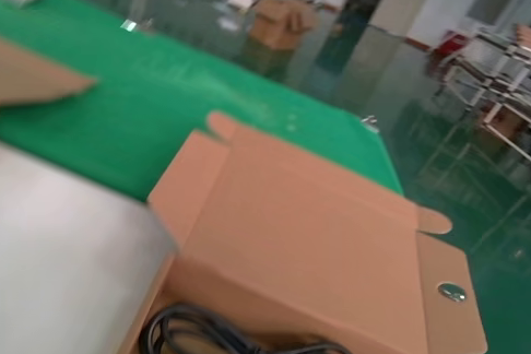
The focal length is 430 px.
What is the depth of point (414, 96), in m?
5.112
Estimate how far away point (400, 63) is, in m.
6.251
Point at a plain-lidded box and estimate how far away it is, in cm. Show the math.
Pixel: (283, 21)
Edge pixels: (278, 50), (288, 1)
Size in the image = √((288 − 278)² + (50 − 1)²) = 50 px
Actual size ≈ 48.9 cm
Depth = focal length × actual size / size in the image = 430 × 48.9 / 50 = 420.5 cm
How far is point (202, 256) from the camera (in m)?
0.354
